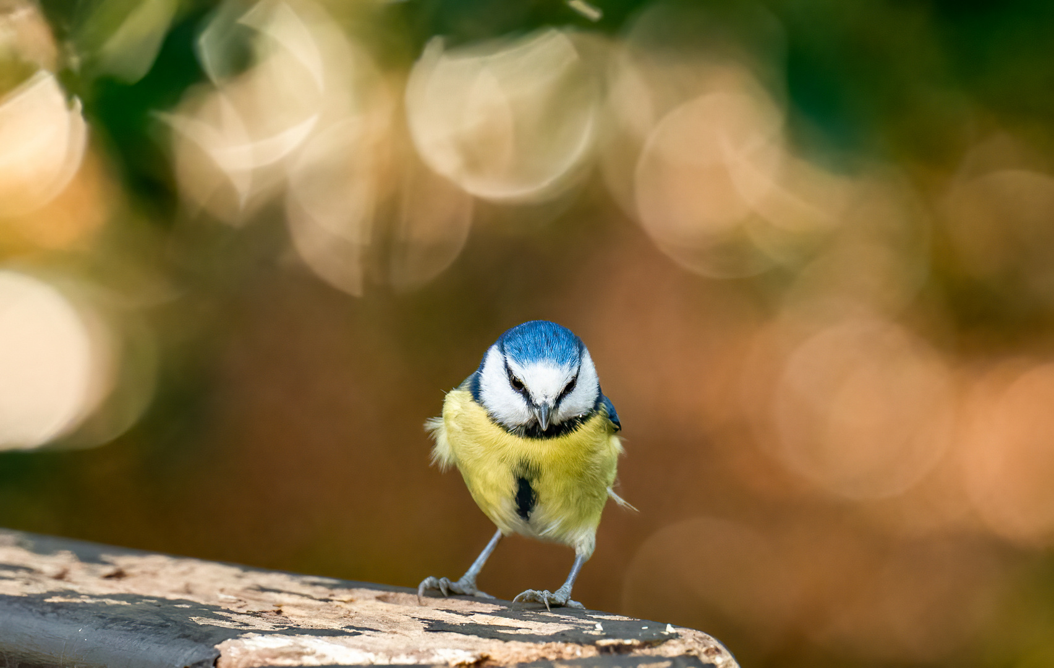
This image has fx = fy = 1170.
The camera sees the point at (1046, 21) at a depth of 0.298 m.
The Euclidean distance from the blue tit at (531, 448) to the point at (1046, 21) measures 0.171 m.
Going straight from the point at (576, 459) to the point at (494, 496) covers 0.025 m.
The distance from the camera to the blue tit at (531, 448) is 0.310 m.
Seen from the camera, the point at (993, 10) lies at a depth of 0.296 m.
